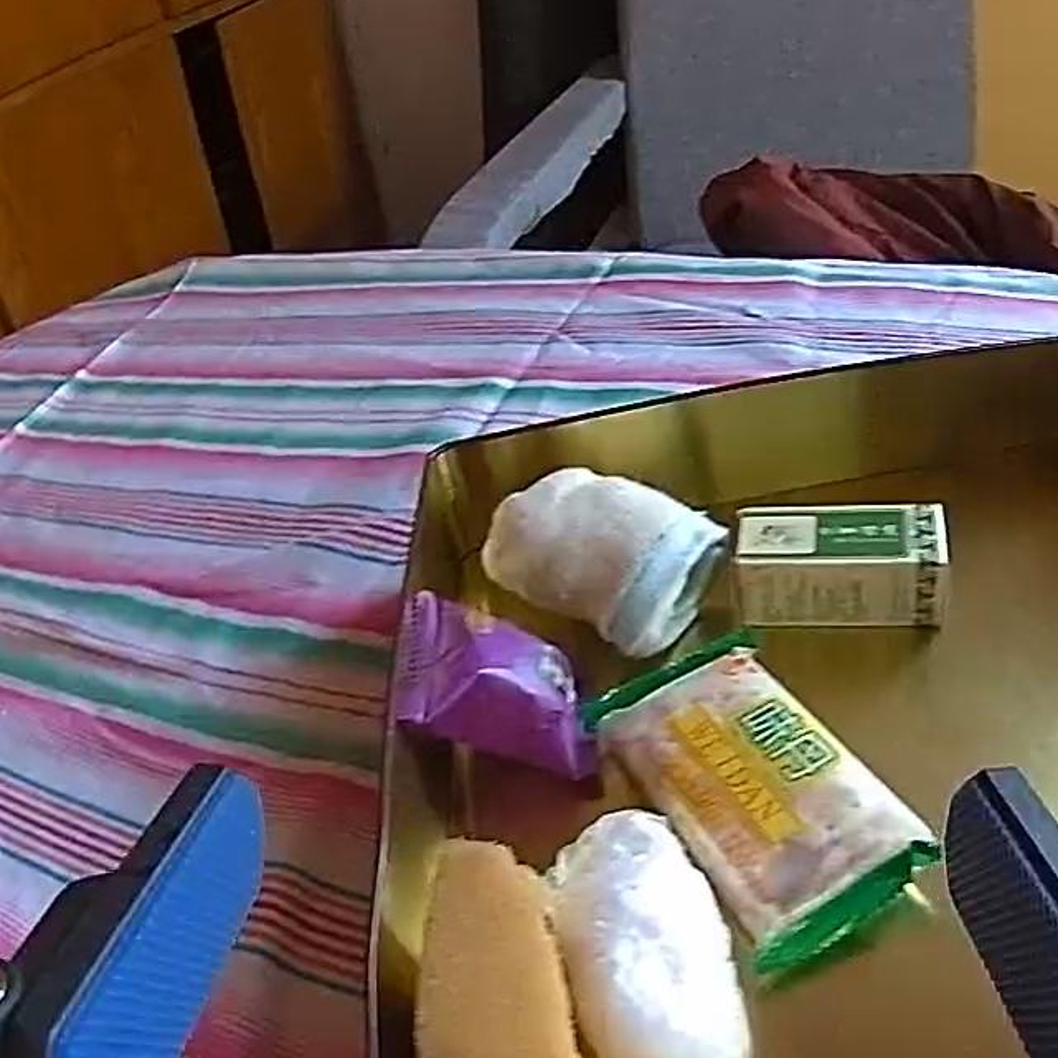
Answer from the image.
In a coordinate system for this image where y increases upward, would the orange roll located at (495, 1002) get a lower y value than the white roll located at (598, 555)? yes
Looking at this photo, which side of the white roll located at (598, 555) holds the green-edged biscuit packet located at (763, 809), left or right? right
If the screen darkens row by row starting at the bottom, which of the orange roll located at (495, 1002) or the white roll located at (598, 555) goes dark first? the orange roll
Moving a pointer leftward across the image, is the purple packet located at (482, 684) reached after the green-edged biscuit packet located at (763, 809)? yes
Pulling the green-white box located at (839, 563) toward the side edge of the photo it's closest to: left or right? right
